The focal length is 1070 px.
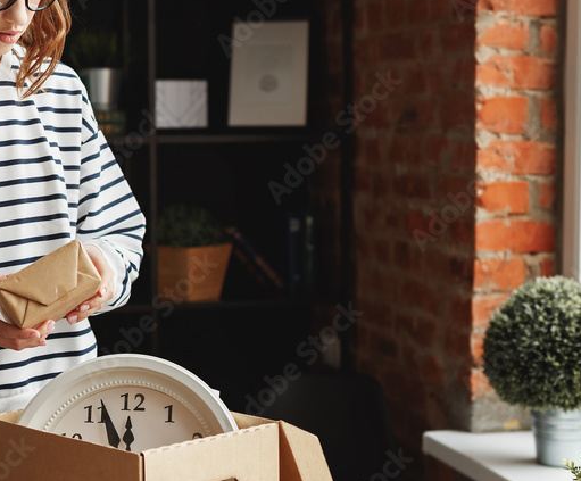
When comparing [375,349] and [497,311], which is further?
[375,349]

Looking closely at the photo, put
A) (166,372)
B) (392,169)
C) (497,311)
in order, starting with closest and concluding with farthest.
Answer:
1. (166,372)
2. (497,311)
3. (392,169)

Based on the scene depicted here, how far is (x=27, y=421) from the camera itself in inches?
50.4

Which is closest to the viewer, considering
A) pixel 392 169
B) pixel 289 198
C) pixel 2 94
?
pixel 2 94

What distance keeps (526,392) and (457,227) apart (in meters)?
0.50

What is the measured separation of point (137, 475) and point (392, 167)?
1812mm

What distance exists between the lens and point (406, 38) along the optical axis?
2.73m

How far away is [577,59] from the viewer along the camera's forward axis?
240cm

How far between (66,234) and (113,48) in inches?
57.9

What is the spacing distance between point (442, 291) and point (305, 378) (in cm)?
39

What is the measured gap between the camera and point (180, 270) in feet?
9.99

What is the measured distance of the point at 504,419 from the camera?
2.48 metres

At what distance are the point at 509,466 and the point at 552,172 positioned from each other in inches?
27.0

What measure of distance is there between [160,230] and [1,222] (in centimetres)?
154

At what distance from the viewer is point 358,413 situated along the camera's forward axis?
255 cm

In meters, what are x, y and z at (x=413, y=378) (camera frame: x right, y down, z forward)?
(0.31, 0.35, 2.74)

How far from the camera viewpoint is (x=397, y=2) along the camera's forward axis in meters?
2.78

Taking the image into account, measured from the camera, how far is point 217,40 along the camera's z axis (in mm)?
3270

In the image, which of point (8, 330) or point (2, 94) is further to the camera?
point (2, 94)

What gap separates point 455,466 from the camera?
7.73 ft

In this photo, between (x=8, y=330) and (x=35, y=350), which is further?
(x=35, y=350)

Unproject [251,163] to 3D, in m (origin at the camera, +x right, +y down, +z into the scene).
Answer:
(-0.12, -0.24, 3.37)

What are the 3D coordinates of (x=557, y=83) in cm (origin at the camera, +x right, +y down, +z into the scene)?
(60, -35, 246)
